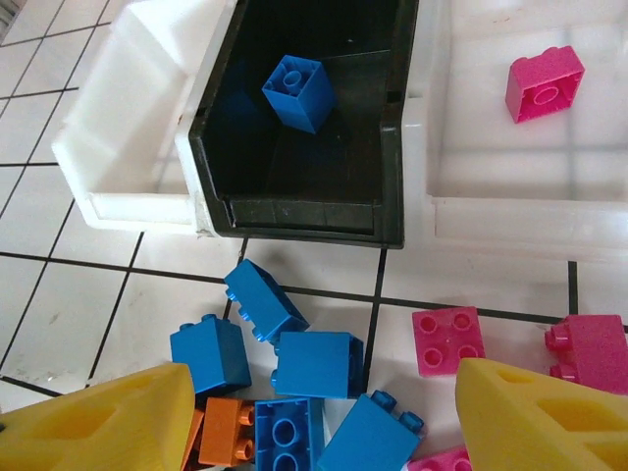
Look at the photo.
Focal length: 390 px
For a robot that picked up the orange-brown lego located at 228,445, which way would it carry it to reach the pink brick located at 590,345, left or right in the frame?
right
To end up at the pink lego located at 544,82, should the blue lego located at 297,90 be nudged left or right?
right
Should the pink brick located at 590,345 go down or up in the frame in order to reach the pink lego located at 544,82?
up
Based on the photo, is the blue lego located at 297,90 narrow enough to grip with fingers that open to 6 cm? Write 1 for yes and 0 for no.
1
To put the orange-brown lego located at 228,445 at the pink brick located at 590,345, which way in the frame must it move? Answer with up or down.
up
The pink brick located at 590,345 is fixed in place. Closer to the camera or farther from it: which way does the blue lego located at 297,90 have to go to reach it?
closer
